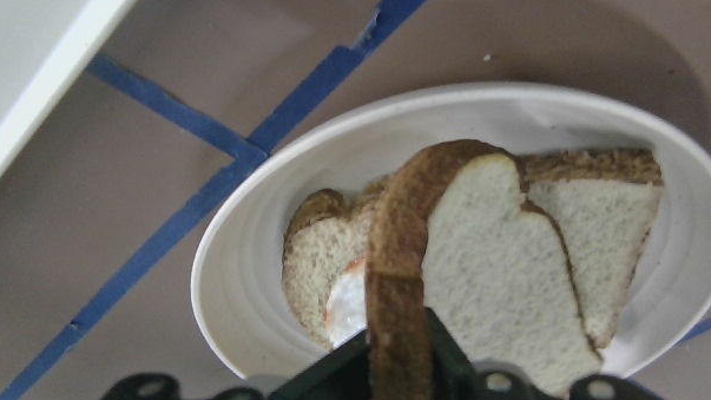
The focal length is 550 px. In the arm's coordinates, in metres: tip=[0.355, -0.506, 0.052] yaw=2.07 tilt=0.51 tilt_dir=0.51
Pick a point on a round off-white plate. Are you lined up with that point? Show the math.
Round off-white plate: pixel (249, 325)
Where the gripper would land: (383, 199)
Error right in the image ≈ -0.056 m
Error up in the image ≈ -0.055 m
Image right, in the arm's axes = (cos(yaw), sin(yaw)) = (cos(2.07), sin(2.07)) = (-0.479, 0.878)
Image up, in the arm's axes = (-sin(yaw), cos(yaw)) = (-0.878, -0.479)
Move = error right * image right + error up * image up = -0.056 * (-0.479, 0.878) + (-0.055) * (-0.878, -0.479) = (0.075, -0.023) m
Target = tip + move = (0.355, -0.506) + (0.075, -0.023) = (0.430, -0.529) m
Length of the move = sqrt(0.075^2 + (-0.023)^2) = 0.078 m
Lined up (within 0.02 m)? 0.078 >= 0.02, so no
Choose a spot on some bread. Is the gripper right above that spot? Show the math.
Bread: pixel (603, 195)
Where the gripper would land: (383, 199)
Error right in the image ≈ 0.072 m
Error up in the image ≈ 0.018 m
Image right, in the arm's axes = (cos(yaw), sin(yaw)) = (cos(2.07), sin(2.07)) = (-0.479, 0.878)
Image up, in the arm's axes = (-sin(yaw), cos(yaw)) = (-0.878, -0.479)
Move = error right * image right + error up * image up = 0.072 * (-0.479, 0.878) + 0.018 * (-0.878, -0.479) = (-0.050, 0.055) m
Target = tip + move = (0.355, -0.506) + (-0.050, 0.055) = (0.305, -0.451) m
Length of the move = sqrt((-0.050)^2 + 0.055^2) = 0.074 m
Lined up (within 0.02 m)? 0.074 >= 0.02, so no
